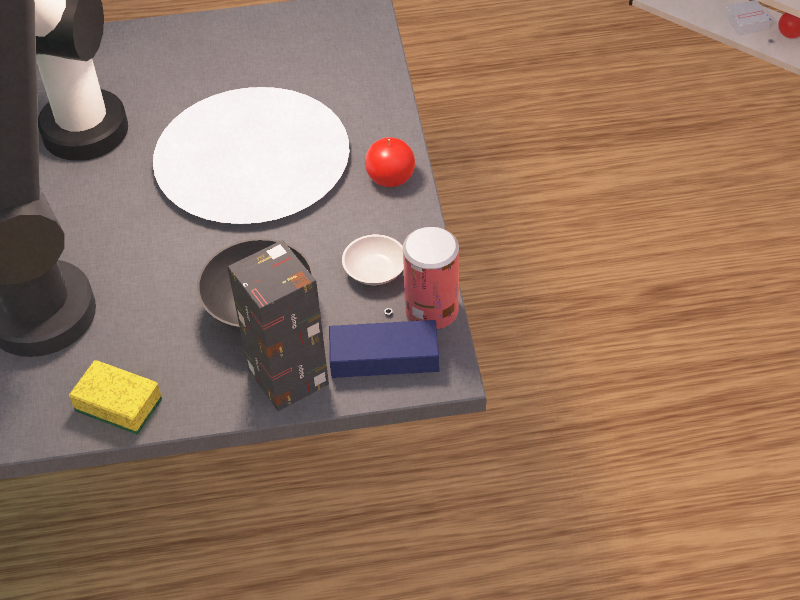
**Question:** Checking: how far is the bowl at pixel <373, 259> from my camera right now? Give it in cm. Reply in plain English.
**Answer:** The distance between the lens and the bowl at pixel <373, 259> is 165cm.

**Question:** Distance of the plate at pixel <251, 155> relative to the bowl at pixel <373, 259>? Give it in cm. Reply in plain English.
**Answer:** Measured in 3D, the distance from the bowl at pixel <373, 259> to the plate at pixel <251, 155> is 26cm.

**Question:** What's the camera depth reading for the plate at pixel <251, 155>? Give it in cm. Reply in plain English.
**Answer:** From the lens, the plate at pixel <251, 155> is about 178cm away.

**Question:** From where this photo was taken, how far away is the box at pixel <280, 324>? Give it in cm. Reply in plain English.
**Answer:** The estimated depth of the box at pixel <280, 324> from the camera is 140cm.

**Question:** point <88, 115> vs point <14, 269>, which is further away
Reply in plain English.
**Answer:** Of point <88, 115> and point <14, 269>, the camera is farther from point <88, 115>.

